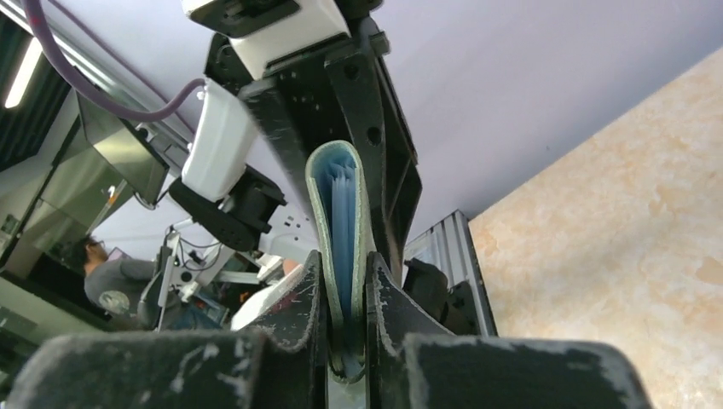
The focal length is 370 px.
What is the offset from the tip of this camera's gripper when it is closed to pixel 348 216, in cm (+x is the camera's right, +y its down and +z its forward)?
(0.0, -1.7, -2.7)

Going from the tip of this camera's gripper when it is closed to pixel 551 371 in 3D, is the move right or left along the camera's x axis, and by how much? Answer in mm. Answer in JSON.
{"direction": "right", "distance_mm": 20}

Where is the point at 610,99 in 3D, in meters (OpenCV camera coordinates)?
(0.437, -0.189, 0.641)

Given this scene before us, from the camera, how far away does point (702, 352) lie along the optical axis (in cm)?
33.3

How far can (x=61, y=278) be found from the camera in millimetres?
3860

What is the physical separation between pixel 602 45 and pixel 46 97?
399.9cm

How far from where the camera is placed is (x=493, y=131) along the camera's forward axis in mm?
699

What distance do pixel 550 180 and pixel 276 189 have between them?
1.522ft

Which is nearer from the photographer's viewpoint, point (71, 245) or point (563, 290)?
point (563, 290)

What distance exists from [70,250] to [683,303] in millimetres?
4675

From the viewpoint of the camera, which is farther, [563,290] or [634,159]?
[634,159]

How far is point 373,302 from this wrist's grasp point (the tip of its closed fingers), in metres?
0.058

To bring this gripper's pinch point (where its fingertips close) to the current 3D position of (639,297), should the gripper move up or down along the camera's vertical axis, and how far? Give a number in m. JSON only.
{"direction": "down", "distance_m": 0.080}

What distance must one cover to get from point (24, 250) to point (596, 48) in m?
4.998

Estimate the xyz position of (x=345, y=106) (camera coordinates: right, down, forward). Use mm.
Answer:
(-8, -50, 183)

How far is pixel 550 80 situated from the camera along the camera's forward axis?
63.8cm

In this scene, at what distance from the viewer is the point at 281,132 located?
193 mm

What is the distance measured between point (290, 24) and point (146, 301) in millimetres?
581

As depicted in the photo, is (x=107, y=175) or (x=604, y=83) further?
(x=107, y=175)

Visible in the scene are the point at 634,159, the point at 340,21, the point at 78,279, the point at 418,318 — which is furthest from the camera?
the point at 78,279

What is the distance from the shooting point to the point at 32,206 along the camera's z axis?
3480 mm

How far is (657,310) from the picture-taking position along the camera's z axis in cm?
38.1

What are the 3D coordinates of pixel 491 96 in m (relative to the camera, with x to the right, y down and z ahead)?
(0.235, -0.200, 0.665)

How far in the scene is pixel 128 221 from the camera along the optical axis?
3.444 metres

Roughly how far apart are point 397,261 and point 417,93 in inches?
21.16

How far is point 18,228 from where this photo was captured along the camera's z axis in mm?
3572

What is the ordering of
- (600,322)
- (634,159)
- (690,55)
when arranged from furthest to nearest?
1. (690,55)
2. (634,159)
3. (600,322)
